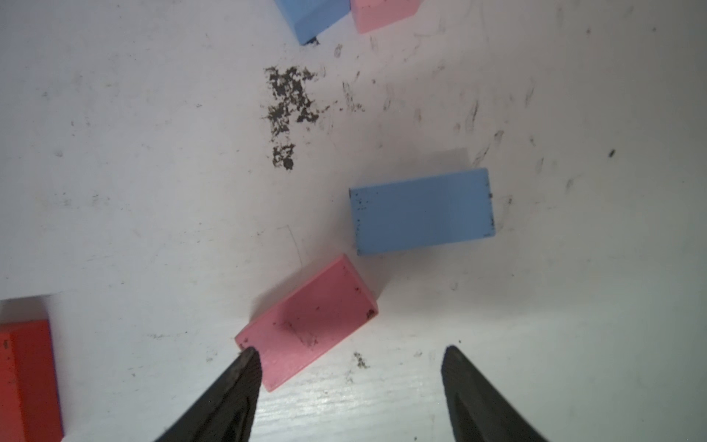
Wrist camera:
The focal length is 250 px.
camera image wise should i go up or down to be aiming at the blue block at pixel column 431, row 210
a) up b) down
a
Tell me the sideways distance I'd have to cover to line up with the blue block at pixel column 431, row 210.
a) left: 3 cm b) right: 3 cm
b
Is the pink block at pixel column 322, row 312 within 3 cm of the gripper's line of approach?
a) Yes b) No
a
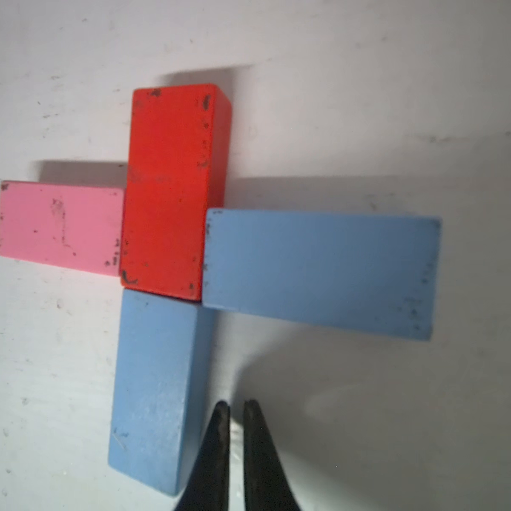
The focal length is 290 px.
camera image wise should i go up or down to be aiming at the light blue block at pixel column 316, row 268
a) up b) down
a
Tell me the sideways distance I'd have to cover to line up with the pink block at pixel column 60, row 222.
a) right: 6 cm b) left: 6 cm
b
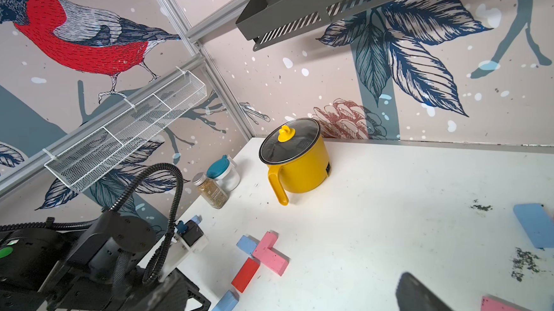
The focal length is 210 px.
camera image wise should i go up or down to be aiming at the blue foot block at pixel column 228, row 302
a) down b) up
a
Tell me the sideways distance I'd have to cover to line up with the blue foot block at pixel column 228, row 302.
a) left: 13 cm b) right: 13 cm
a
